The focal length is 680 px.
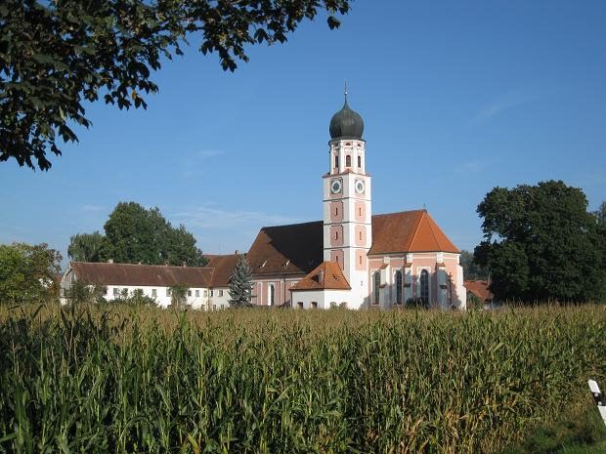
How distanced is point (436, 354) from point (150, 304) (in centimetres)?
437

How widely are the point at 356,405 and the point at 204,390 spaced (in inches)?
138

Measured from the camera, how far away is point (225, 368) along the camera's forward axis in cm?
663

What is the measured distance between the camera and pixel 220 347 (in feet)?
23.4

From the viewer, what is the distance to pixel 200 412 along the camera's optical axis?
590cm

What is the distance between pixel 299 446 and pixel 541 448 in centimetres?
548

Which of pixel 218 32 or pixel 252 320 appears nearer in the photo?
pixel 218 32

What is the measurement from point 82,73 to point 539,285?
157 ft

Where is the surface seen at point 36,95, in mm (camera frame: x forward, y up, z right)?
(4941, 957, -1931)

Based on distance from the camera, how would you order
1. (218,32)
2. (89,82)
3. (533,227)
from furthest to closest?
(533,227)
(218,32)
(89,82)

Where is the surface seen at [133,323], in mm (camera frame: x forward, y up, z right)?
(7770, -1103, -1933)

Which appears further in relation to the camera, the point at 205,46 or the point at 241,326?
the point at 241,326

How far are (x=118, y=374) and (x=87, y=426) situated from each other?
699 millimetres

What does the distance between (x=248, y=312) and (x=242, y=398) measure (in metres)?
5.75

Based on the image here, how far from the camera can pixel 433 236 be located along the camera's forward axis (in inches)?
2366

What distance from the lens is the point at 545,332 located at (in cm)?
1388

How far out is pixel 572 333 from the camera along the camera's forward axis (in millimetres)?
14570

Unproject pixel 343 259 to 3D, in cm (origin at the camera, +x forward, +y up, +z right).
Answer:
(6181, -292, 368)

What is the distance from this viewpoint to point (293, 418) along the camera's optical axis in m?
7.27

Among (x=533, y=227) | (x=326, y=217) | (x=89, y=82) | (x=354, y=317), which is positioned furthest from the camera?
(x=326, y=217)

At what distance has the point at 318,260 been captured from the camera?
65.6 meters

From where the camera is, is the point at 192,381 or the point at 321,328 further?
the point at 321,328

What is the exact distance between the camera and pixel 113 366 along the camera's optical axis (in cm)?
588
